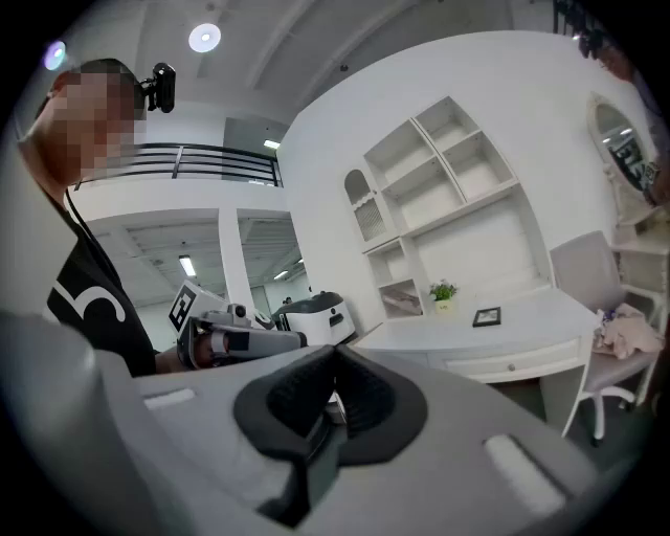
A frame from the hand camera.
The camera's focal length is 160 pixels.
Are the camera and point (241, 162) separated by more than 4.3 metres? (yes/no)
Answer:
No
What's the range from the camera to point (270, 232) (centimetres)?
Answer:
About 302.8 centimetres
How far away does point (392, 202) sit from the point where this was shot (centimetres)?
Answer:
About 102.6 centimetres
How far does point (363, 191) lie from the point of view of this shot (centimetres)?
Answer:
About 103.8 centimetres
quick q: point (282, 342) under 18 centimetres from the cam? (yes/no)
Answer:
Yes
